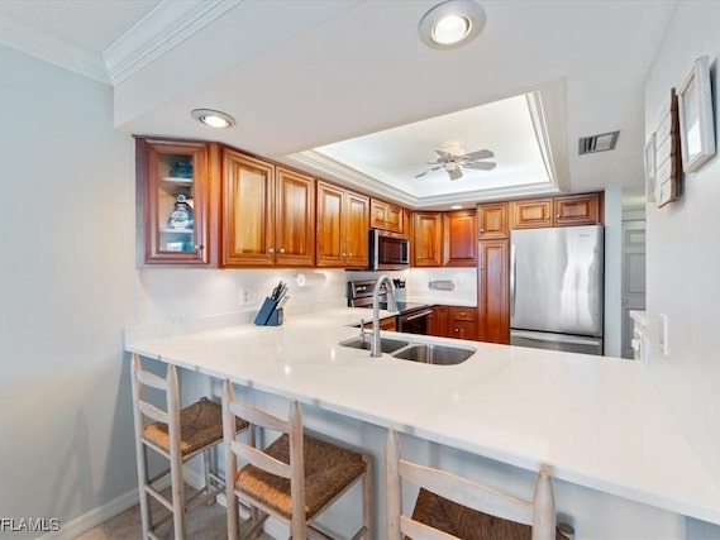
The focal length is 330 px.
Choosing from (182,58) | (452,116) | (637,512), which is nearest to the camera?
(637,512)

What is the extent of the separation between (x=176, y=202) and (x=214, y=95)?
0.83m

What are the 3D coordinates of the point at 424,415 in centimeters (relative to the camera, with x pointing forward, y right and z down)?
(98, 20, 44)

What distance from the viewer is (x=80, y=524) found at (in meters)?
1.78

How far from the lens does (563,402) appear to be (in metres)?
1.04

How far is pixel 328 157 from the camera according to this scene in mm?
2678

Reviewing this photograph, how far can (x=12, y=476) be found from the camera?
1.60 m

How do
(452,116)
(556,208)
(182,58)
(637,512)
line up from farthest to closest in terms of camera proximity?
(556,208)
(452,116)
(182,58)
(637,512)

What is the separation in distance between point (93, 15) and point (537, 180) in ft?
11.5

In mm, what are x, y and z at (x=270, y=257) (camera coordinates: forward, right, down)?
(2356, -620, -87)

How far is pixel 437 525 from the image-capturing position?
0.92m

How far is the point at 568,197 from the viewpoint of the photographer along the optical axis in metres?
3.15

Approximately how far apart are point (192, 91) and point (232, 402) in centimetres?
127

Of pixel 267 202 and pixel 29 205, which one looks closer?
pixel 29 205

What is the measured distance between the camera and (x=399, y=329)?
3427mm

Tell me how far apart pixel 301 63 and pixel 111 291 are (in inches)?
62.2

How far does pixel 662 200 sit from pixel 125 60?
2.29m

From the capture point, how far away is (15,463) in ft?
5.26

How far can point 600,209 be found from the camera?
2.99 metres

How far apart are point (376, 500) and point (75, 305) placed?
174 cm

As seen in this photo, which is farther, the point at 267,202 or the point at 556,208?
the point at 556,208

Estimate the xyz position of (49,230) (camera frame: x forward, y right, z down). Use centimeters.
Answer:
(168, -148, -19)

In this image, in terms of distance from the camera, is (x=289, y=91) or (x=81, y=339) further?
(x=81, y=339)
